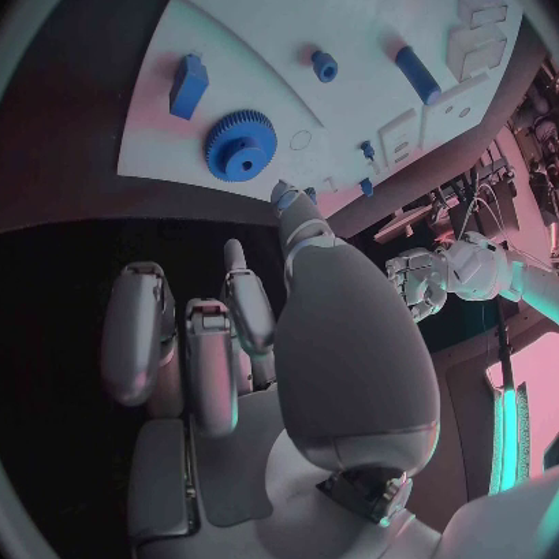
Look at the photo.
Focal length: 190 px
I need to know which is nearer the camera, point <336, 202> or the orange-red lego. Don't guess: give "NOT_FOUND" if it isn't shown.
NOT_FOUND
